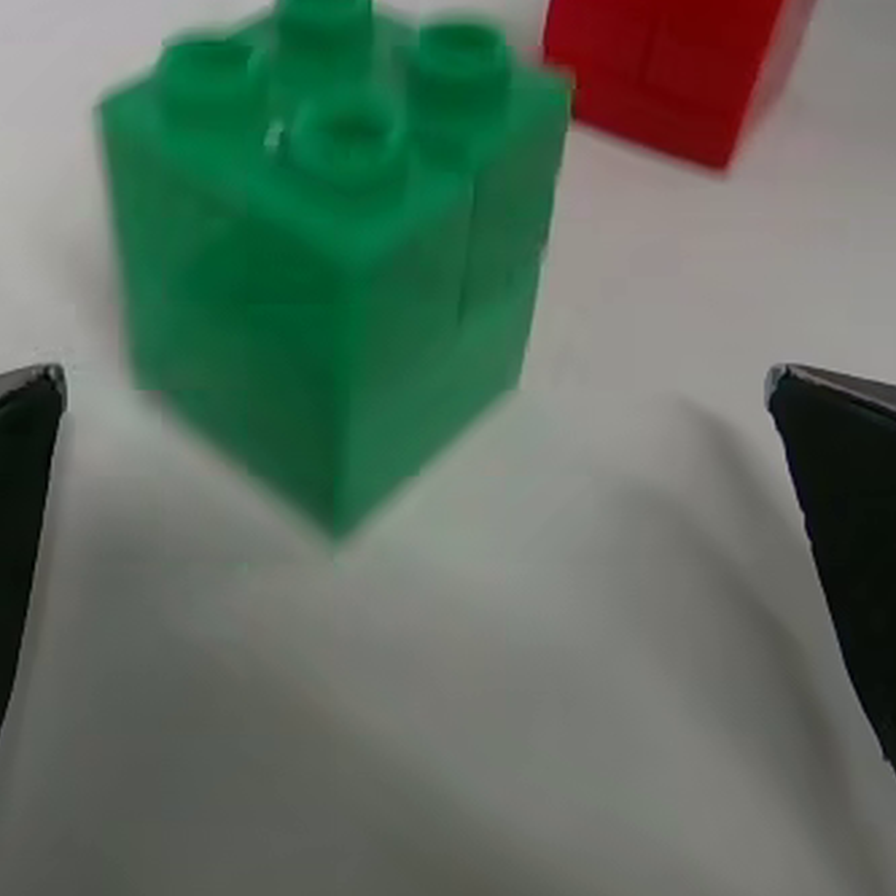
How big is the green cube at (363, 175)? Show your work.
Real size ≈ 5.3 cm
Opposite edges: (171, 408), (492, 20)
Size in the image = √((492 - 171)² + (408 - 20)²) = 504 px
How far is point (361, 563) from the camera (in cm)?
10.6
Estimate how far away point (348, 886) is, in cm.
8.5
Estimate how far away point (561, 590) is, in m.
0.104
